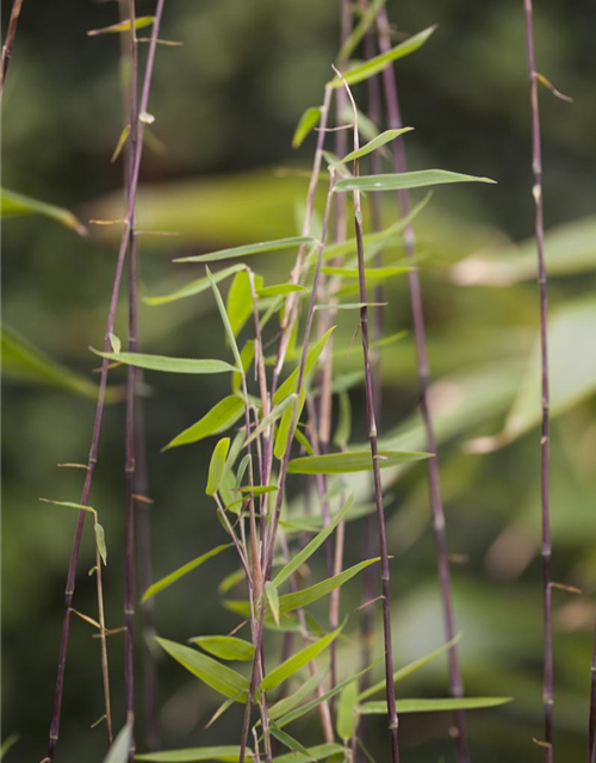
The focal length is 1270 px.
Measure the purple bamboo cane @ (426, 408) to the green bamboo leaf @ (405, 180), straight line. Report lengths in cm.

19.4

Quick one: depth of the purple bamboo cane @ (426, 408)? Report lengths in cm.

80.2

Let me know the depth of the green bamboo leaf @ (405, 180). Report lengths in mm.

652

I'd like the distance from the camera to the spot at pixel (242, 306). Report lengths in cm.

72.8

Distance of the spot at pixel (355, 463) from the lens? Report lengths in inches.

27.1

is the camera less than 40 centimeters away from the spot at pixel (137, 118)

No

